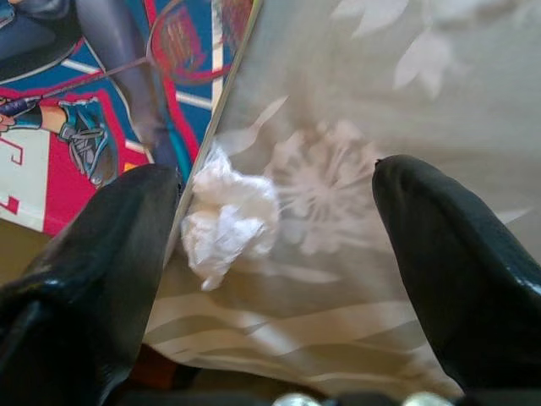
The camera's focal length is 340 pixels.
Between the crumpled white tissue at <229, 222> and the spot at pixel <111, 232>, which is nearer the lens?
The spot at pixel <111, 232>.
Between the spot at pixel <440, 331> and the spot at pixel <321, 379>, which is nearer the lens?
The spot at pixel <440, 331>.
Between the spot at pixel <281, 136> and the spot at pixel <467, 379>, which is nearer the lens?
The spot at pixel <467, 379>.
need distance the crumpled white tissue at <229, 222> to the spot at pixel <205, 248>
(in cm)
About 1.7 centimetres.
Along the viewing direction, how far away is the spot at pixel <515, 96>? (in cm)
About 15.1 centimetres.
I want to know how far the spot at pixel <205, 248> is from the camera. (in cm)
About 15.2 centimetres.
